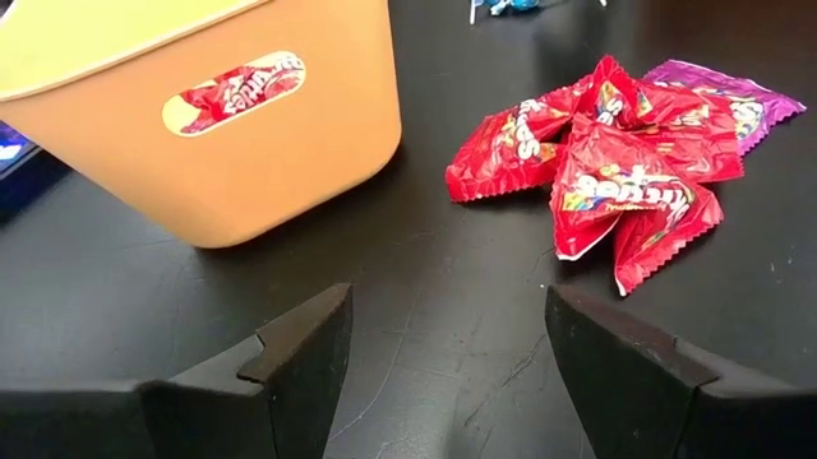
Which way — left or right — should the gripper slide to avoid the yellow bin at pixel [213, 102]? right
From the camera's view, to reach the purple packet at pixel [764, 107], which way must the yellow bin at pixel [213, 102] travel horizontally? right
